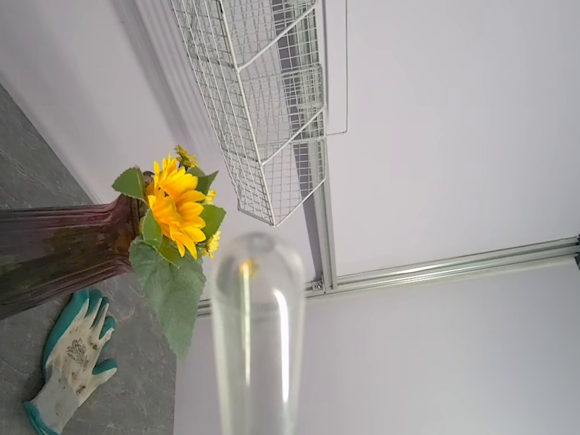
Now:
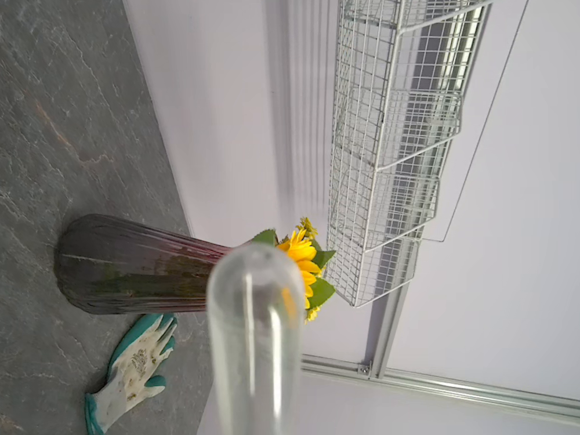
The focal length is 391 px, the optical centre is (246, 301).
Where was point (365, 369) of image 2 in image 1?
[318, 285]
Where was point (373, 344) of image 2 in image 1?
[318, 257]
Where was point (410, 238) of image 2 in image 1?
[315, 138]
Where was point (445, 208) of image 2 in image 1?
[337, 96]
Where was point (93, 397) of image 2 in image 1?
[32, 403]
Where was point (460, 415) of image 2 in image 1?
[415, 297]
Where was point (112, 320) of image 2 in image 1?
[27, 320]
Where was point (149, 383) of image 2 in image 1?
[97, 370]
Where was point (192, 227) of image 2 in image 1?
[99, 198]
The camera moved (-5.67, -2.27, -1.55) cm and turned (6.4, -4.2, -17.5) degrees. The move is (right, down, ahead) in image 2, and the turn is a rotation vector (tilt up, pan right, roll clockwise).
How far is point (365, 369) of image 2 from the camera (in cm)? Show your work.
In image 1: (318, 285)
Lens distortion: small
Without the rotation = (318, 285) rotated by (-6.4, 4.2, 17.5) degrees = (343, 355)
Shift in x = 343 - 365 = -22 px
Pixels from centre = 343 - 246 = 97 px
Depth = (focal length · move right - pixels from centre · move ahead) / shift = (391 · (-5.67) - 97 · (-1.55)) / (-22) = (-2216.97 - (-150.35)) / (-22) = -2066.62 / (-22) = 93.9 cm
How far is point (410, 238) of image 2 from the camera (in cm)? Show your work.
In image 1: (315, 138)
Lens distortion: small, but non-square pixels can throw off triangulation
Depth ≈ 60.4 cm
